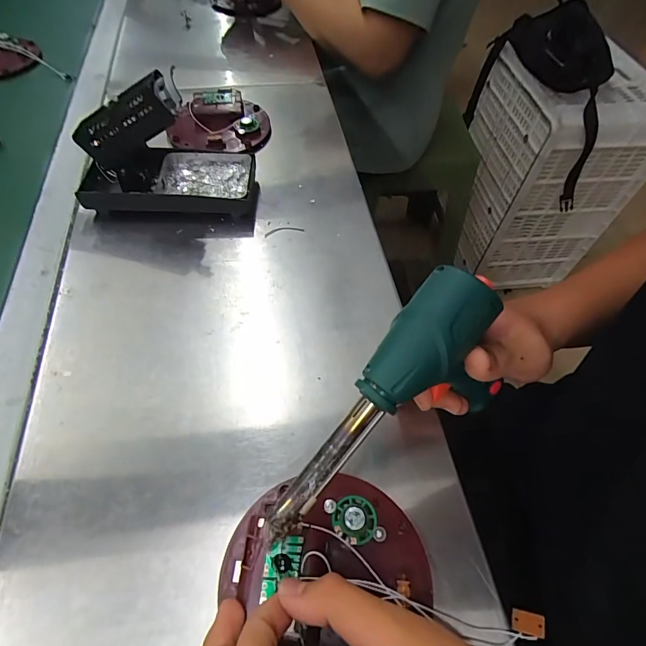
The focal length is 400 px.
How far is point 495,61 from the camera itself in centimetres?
97.6

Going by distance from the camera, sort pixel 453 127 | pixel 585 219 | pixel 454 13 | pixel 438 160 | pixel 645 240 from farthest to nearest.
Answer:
pixel 453 127, pixel 585 219, pixel 438 160, pixel 454 13, pixel 645 240

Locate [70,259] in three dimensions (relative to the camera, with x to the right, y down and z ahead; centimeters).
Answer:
(-23.2, -5.9, 36.9)

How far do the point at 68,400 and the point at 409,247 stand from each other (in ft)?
3.357

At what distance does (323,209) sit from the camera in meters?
0.424

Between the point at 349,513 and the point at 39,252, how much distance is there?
35.6 cm

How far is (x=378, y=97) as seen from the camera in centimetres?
71.0

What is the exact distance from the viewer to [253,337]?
33.3cm

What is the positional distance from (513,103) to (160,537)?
3.660ft

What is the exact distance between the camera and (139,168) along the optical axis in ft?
1.347

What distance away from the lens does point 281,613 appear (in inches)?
7.85

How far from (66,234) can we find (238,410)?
0.256m

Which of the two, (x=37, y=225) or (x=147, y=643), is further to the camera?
(x=37, y=225)

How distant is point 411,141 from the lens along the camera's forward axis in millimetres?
841

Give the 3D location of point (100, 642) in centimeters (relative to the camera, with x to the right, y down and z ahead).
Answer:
(-12.3, 17.8, 22.3)

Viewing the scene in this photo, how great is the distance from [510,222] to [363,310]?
866 mm

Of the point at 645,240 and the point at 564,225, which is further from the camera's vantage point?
the point at 564,225

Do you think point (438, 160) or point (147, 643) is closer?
point (147, 643)

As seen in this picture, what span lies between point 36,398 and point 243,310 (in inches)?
6.57

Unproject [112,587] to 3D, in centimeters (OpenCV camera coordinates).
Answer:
(-12.3, 15.5, 23.6)

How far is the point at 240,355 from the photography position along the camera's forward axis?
1.067 feet

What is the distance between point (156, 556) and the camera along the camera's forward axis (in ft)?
0.803

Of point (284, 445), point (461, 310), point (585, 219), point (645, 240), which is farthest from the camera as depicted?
point (585, 219)
